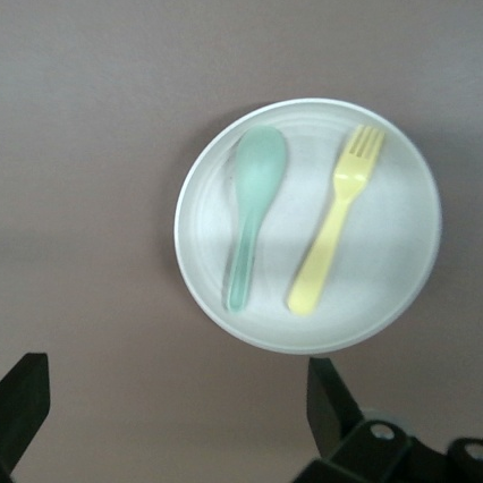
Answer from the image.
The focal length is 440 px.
In its own frame, the gripper should go toward the grey-green spoon by five centimetres right and ten centimetres up.
The fork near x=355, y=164 is located twenty-three centimetres from the end effector's fingertips.
Lining the jaws up with the plate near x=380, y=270 requires a translation of fifteen centimetres right and zero centimetres up.
The plate sits thirty-six centimetres from the camera.
